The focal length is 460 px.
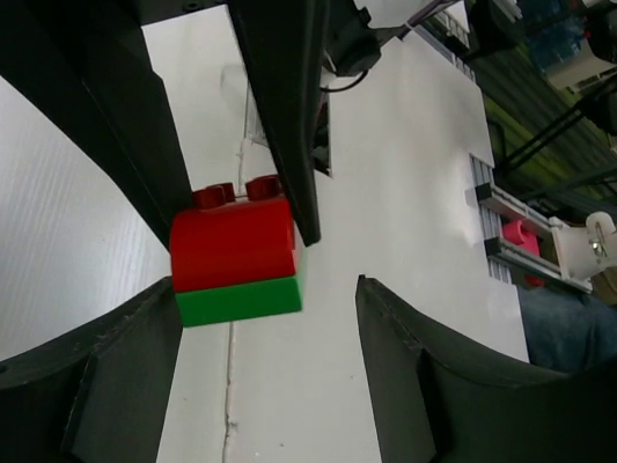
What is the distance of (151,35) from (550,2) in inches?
101.50

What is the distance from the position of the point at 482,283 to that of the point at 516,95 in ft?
11.508

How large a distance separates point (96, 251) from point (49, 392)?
304 mm

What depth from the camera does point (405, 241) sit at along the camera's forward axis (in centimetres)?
63.3

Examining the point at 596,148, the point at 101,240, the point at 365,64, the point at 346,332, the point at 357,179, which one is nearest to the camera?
the point at 101,240

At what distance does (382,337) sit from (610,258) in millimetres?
1011

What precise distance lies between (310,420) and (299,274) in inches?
13.95

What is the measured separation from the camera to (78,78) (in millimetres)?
95

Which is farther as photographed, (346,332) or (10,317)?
(346,332)

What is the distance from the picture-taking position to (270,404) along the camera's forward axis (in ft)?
1.334

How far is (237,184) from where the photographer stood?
18.14 inches

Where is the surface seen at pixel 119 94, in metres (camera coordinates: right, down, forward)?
(-0.047, -0.034, 0.110)

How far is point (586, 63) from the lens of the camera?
14.158 feet

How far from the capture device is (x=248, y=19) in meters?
0.091

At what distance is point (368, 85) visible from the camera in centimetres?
69.3

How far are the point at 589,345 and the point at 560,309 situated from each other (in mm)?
85

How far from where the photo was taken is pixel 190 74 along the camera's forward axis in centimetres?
45.8

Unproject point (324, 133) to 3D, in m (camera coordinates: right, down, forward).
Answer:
(0.020, -0.125, 0.580)

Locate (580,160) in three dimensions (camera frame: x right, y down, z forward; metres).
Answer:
(2.532, -0.664, 4.304)

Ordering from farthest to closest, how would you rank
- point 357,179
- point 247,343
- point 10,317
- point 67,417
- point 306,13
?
point 357,179, point 247,343, point 10,317, point 306,13, point 67,417

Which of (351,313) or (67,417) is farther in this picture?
(351,313)

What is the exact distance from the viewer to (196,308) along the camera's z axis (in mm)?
117

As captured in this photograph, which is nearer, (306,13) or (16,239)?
(306,13)
